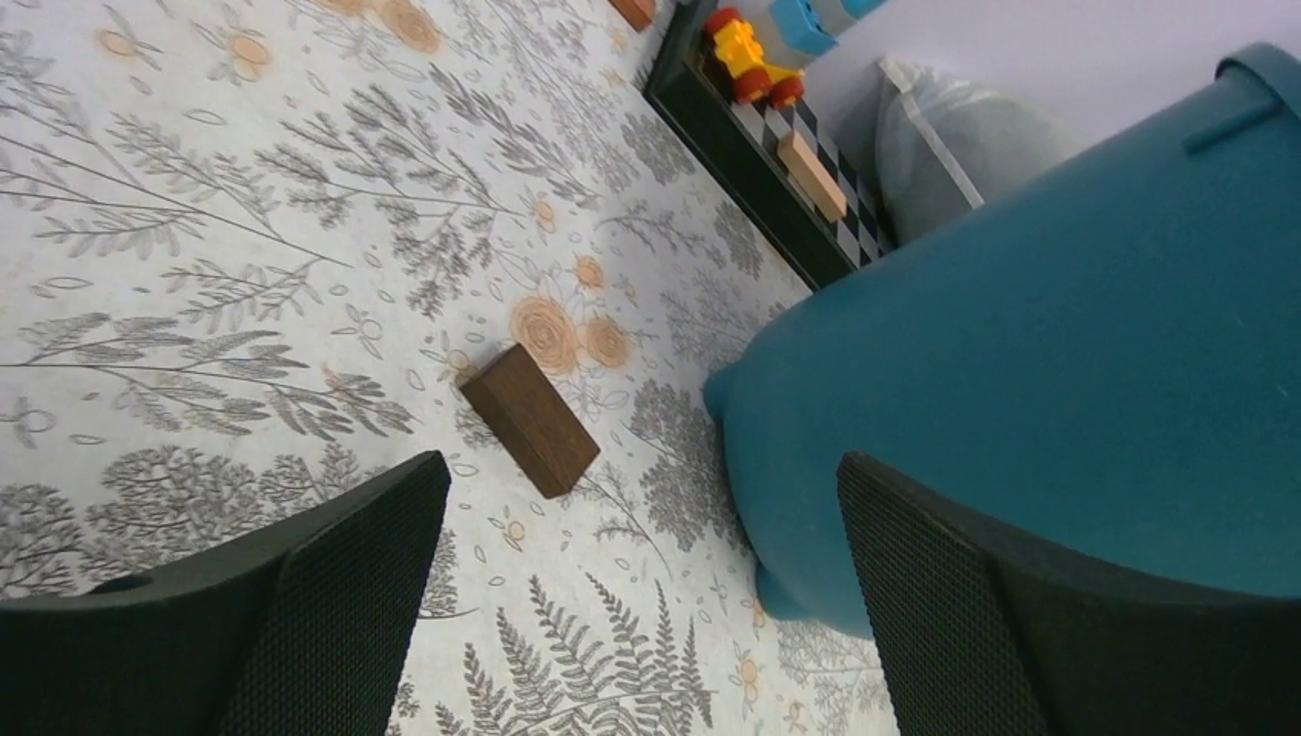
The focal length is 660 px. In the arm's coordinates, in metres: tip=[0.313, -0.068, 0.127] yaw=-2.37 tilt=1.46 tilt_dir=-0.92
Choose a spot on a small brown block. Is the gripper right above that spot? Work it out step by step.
Small brown block: at (517, 402)
Spot straight below the gripper: (389, 553)
Error right in the image ≈ 0.033 m
Error up in the image ≈ 0.064 m
Image right, in the arm's axes = (cos(yaw), sin(yaw)) = (cos(-2.37), sin(-2.37)) = (-0.717, -0.697)
Image up, in the arm's axes = (-sin(yaw), cos(yaw)) = (0.697, -0.717)
Move = error right · image right + error up · image up = 0.033 · (-0.717, -0.697) + 0.064 · (0.697, -0.717) = (0.021, -0.069) m
Goal = tip + move = (0.313, -0.068) + (0.021, -0.069) = (0.334, -0.137) m
Length of the move = √(0.021² + (-0.069)²) = 0.072 m
Lined up (within 0.02 m)? 0.072 ≥ 0.02, so no
